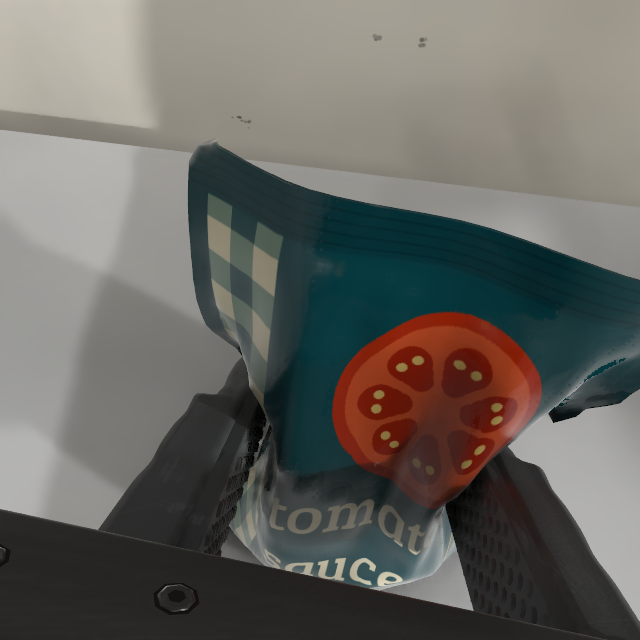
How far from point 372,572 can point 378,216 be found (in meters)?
0.10

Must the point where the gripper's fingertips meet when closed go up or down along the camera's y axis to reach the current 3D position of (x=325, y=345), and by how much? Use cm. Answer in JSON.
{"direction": "up", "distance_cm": 2.4}

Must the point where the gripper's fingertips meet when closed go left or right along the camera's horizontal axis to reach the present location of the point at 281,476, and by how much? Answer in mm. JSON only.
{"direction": "left", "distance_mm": 20}

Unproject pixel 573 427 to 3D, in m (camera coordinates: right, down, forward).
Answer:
(0.104, 0.044, 0.247)

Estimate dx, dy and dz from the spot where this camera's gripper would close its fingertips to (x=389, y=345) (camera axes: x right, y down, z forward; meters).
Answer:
(0.002, -0.024, -0.066)

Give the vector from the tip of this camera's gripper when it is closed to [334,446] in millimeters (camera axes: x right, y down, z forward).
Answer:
(-8, -1, -52)

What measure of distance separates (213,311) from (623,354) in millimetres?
88

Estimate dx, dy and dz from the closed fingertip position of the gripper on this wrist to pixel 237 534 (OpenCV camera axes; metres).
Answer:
(-0.037, 0.039, 0.006)

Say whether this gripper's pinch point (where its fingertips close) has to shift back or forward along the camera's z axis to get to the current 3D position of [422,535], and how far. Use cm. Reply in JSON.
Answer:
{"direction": "back", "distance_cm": 4.3}

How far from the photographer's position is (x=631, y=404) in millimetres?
258

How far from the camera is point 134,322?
0.827ft

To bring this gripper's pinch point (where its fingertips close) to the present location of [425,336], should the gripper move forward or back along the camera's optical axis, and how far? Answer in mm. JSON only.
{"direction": "back", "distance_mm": 67}

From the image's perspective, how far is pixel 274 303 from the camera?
0.12 metres

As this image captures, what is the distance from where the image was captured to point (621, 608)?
0.313 feet

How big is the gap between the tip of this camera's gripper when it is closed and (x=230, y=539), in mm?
63

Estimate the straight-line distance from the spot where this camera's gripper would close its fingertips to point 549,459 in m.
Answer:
0.10

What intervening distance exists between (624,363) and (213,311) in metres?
0.09

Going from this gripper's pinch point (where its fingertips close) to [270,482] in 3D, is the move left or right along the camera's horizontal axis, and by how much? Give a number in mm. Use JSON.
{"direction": "left", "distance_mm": 23}

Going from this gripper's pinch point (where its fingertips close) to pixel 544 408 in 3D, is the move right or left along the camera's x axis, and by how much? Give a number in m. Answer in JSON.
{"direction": "right", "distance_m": 0.035}

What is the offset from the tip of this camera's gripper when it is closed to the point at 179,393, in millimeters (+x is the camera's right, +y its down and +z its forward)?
(-66, 0, 50)
